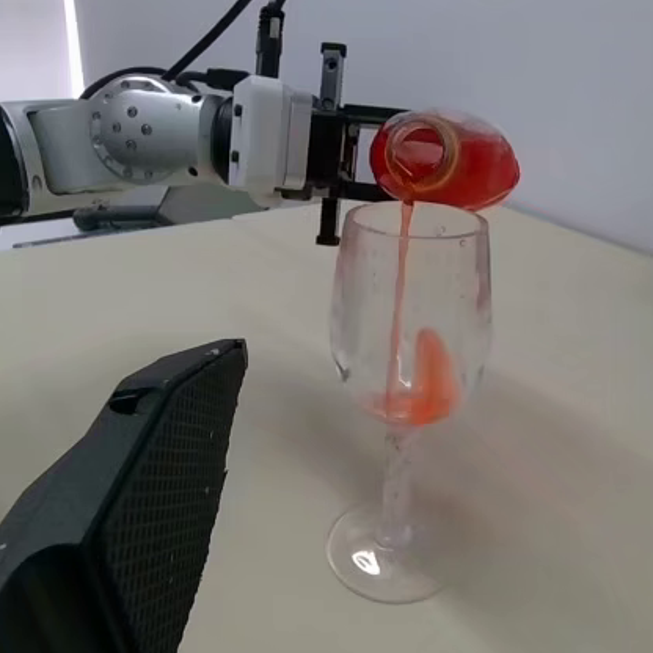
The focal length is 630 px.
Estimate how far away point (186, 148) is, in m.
0.316
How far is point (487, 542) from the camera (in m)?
0.327
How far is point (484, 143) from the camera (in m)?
0.295
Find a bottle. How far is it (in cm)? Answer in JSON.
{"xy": [441, 157], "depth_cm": 28.9}
